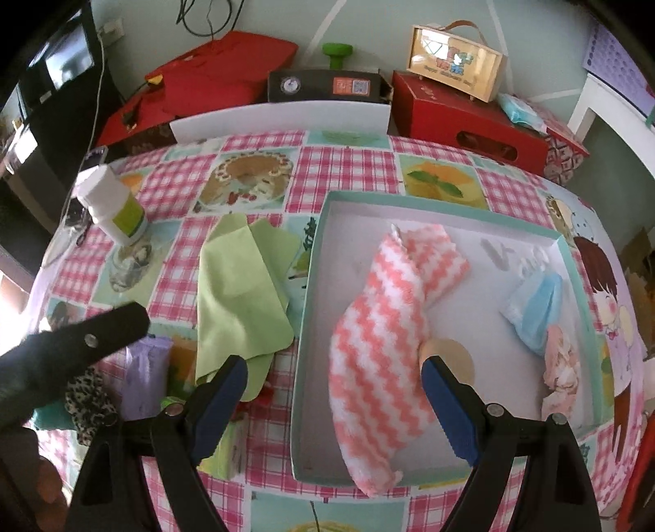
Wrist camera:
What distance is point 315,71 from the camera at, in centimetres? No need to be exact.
It's about 28 centimetres away.
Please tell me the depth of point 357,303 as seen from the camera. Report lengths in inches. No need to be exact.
Estimated at 7 inches.
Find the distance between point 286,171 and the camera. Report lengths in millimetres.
I'd say 280 millimetres.
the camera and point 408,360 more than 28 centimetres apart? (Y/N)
N
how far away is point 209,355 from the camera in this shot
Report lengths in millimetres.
The depth is 154 millimetres.
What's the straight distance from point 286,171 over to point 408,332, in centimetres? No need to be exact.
24 centimetres or so.
